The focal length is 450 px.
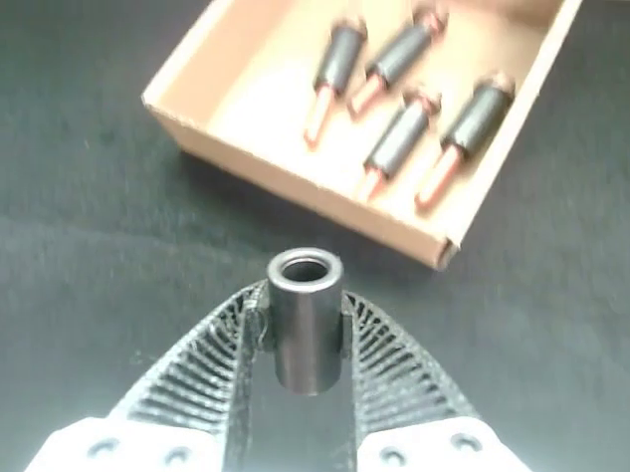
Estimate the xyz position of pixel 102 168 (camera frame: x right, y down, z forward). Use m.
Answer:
(-0.119, -0.037, 0.252)

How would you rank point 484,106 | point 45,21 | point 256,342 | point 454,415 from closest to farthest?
point 454,415, point 256,342, point 484,106, point 45,21

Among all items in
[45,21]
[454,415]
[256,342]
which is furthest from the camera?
[45,21]

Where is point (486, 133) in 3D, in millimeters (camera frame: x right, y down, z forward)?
(79, -47, 209)

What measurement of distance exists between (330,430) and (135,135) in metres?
0.19

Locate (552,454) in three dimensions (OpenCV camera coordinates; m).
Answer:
(0.092, 0.085, 0.177)

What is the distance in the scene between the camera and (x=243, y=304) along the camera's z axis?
0.395 feet

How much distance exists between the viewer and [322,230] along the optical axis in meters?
0.23

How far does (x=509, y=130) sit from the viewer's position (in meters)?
0.18

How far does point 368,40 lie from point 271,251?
0.421ft

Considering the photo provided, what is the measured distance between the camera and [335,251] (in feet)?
0.73

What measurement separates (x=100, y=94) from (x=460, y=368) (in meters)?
0.25

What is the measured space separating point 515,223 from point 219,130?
0.15 meters

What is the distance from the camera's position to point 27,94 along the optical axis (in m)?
0.27

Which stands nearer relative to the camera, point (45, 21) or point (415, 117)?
point (415, 117)

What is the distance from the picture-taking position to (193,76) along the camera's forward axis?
0.22 meters

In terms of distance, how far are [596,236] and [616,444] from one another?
0.09 metres

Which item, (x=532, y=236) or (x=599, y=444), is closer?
(x=599, y=444)

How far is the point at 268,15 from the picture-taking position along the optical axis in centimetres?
24.9

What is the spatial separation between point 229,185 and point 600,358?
188 millimetres

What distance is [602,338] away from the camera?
189 mm

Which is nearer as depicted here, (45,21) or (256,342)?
(256,342)

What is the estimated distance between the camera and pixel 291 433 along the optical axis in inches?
7.72
